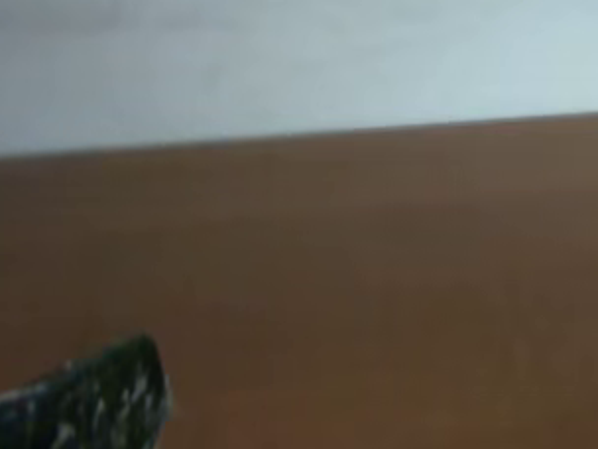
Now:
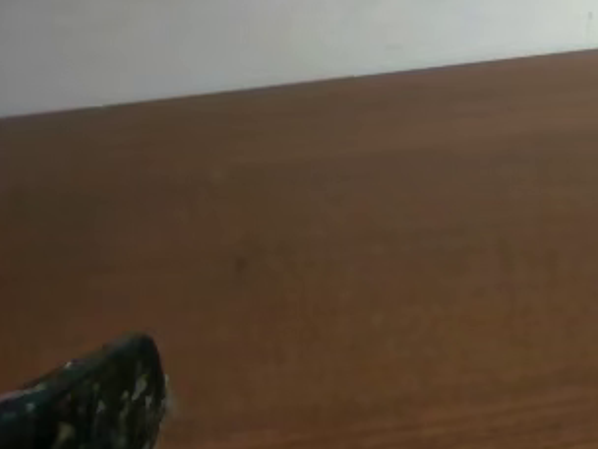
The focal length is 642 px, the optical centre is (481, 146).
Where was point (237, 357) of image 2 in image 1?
hidden
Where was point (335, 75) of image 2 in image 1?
[189, 139]
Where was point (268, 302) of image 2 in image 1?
hidden
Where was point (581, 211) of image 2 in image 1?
[424, 291]
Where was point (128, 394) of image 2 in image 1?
on the gripper
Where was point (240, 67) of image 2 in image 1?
[85, 128]
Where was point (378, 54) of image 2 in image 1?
[236, 120]
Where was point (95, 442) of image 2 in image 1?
on the gripper
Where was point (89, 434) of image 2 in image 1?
on the gripper
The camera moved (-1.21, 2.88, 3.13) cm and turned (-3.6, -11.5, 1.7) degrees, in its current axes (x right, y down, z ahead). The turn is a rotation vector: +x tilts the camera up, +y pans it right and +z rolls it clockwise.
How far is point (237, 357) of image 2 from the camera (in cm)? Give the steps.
Same point in image 1: hidden, so can't triangulate
Depth ≈ 32.8 cm
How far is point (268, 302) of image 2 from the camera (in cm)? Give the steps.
Same point in image 1: hidden, so can't triangulate
Depth ≈ 36.1 cm
